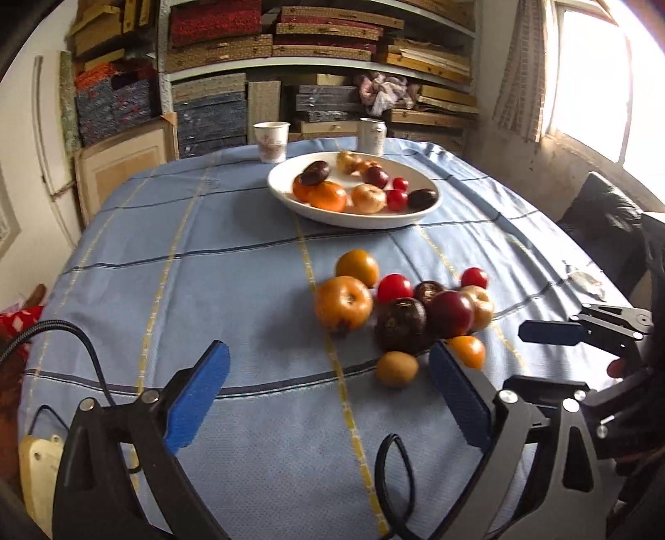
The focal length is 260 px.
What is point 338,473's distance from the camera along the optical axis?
0.392 ft

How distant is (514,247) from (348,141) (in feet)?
1.62

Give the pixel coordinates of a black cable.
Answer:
(380, 471)

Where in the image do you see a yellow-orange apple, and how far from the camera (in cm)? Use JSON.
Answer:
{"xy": [343, 307], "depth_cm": 18.2}

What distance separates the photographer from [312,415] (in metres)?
0.15

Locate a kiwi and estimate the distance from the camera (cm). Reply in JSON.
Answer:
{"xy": [397, 369], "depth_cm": 15.4}

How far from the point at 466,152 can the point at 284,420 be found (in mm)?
2010

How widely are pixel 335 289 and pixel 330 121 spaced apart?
1.35 metres

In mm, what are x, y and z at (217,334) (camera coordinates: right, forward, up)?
(-91, 192, -50)

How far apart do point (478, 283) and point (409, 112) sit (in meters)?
1.37

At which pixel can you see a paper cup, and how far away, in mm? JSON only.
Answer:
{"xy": [271, 141], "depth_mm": 461}

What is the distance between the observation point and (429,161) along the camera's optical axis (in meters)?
0.55

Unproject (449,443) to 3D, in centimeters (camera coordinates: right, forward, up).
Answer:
(8.0, 12.9, -11.3)

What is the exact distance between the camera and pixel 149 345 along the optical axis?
0.17m

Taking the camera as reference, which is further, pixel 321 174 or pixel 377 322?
pixel 321 174

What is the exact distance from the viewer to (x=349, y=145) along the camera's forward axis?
0.60 meters

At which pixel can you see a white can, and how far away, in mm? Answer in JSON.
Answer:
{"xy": [372, 134], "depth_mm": 508}

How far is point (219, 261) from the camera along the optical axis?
258 millimetres

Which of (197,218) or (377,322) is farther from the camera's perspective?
(197,218)

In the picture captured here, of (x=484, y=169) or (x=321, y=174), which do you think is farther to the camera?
(x=484, y=169)

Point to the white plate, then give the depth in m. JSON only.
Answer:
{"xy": [353, 219], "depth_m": 0.271}

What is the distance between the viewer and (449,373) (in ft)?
0.29

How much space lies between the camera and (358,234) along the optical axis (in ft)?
0.99
